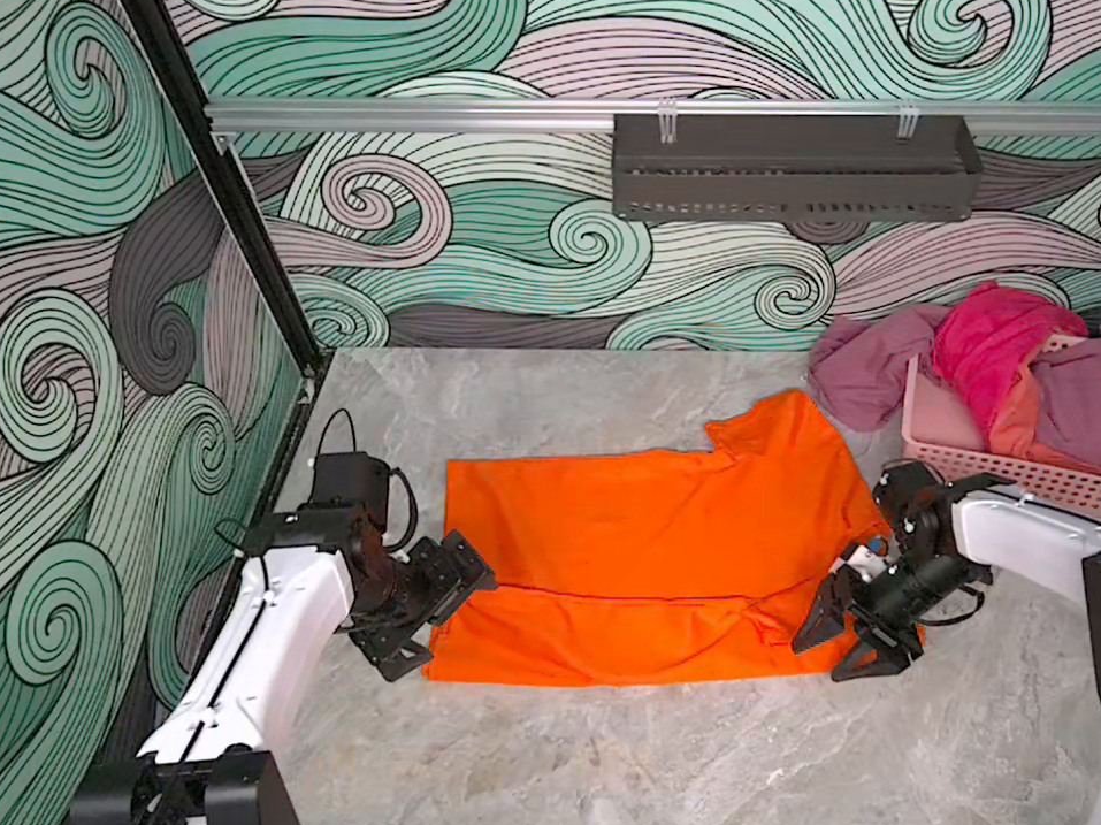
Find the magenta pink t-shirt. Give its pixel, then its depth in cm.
(988, 338), 108.9 cm
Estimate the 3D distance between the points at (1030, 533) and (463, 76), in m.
0.760
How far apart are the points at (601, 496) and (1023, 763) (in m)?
0.559
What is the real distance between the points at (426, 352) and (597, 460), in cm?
33.8
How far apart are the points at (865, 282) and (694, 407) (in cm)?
30.3
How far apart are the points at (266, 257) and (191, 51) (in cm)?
26.7
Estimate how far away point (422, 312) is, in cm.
121.4
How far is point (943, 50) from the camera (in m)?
0.925
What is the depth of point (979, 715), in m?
0.894
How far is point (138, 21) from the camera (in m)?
0.868
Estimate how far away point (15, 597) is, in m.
0.714
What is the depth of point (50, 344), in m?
0.757
